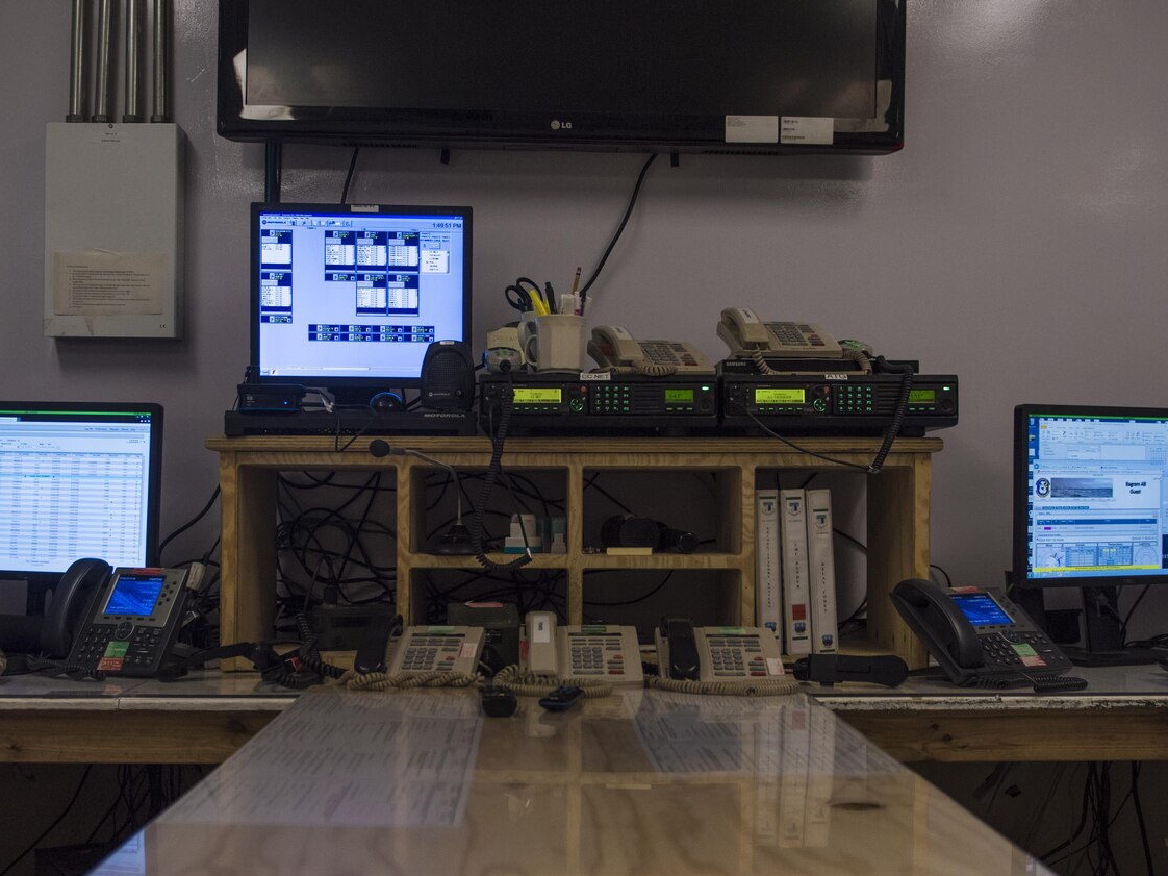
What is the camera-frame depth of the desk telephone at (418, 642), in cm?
183.9
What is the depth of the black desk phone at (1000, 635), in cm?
195.4
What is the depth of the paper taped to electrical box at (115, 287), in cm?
246.3
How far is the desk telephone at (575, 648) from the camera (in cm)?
182.9
